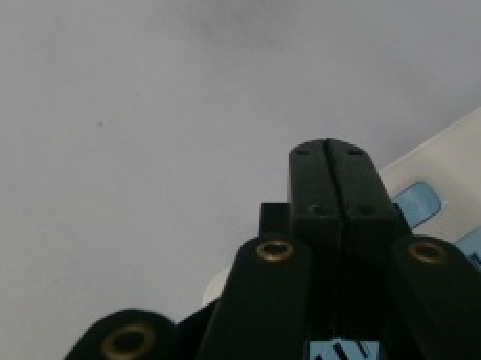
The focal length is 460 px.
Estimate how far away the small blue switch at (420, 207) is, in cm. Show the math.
True size ≈ 1.1 cm
Endpoints: (408, 189), (428, 218)
Size in pixels = √((428 − 408)² + (218 − 189)²) = 35 px
Distance from the camera = focal length × true size / size in pixels = 460 × 1.1 / 35 = 14.5 cm
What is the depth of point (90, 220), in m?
0.190
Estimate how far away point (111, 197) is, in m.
0.192
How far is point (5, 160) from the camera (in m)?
0.208
